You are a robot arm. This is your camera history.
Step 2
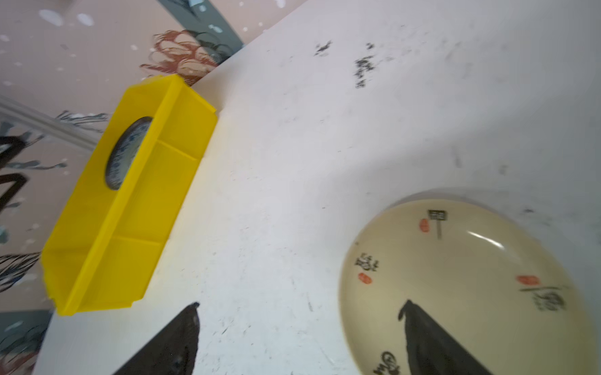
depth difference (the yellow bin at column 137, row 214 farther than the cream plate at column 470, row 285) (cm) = 18
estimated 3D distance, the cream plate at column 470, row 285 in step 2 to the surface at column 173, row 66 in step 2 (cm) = 67
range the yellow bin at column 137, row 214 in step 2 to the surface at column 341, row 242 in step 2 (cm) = 32
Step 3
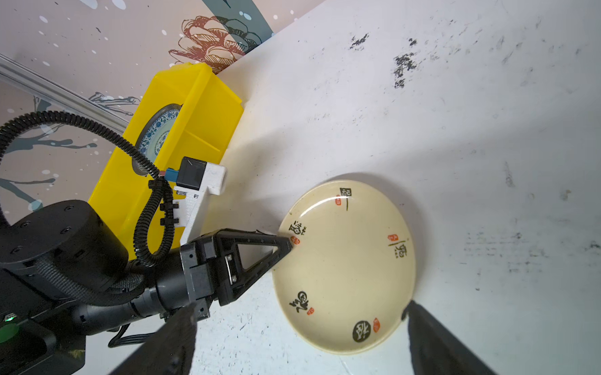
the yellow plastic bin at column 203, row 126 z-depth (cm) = 38
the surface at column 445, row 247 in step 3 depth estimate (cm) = 19
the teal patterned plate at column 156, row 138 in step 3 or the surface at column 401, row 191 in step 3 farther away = teal patterned plate at column 156, row 138 in step 3
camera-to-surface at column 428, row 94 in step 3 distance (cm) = 24
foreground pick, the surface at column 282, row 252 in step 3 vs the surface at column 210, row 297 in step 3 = surface at column 210, row 297 in step 3
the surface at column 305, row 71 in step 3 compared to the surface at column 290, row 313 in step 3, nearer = surface at column 290, row 313 in step 3
